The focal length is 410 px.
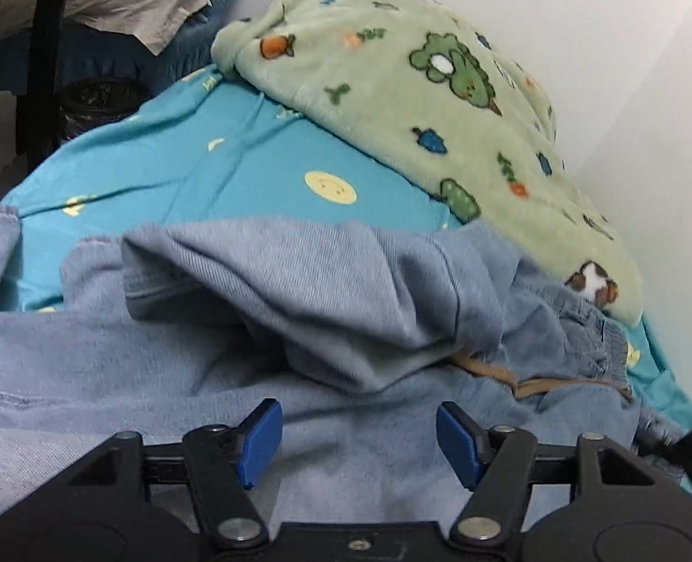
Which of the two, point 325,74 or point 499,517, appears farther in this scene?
point 325,74

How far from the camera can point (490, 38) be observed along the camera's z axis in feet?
3.286

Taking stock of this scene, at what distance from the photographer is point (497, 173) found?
0.611m

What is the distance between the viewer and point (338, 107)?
22.82 inches

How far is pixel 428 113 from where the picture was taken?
23.73 inches

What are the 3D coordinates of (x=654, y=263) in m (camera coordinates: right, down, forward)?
(0.749, -0.059, 0.782)

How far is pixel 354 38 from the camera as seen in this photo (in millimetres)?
609

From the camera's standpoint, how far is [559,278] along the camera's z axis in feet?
1.884

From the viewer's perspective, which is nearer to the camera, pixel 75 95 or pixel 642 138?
pixel 75 95

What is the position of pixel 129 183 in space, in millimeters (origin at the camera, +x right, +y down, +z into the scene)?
(-213, -99, 352)

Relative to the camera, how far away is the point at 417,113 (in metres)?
0.598

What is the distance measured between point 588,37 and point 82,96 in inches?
55.01

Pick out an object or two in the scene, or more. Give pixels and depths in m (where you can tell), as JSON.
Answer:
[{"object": "dark bin", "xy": [95, 103], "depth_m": 0.725}, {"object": "teal bed sheet", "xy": [186, 170], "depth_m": 0.399}, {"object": "white wall", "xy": [650, 103], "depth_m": 0.915}, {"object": "green cartoon-print blanket", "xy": [405, 87], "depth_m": 0.603}, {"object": "tan drawstring", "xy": [492, 373]}, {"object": "black table leg", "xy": [44, 50]}]

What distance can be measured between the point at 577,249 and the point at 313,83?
499 millimetres

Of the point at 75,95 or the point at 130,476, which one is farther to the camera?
the point at 75,95

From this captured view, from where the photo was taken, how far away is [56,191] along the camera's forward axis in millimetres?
307

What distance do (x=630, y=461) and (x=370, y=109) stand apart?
59.8 cm

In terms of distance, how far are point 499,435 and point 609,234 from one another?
790 millimetres
